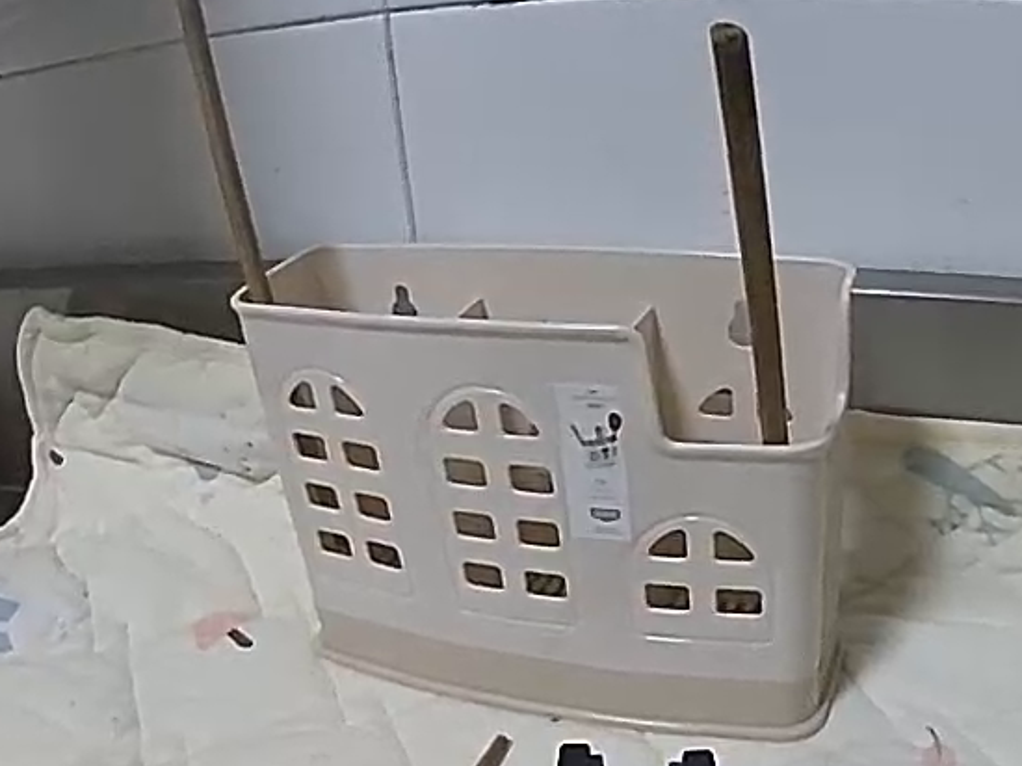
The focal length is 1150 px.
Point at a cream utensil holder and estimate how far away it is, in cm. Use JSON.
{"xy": [550, 471], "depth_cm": 33.7}
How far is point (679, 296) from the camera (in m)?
0.364
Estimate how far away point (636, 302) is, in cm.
36.9
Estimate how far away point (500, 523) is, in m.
0.354
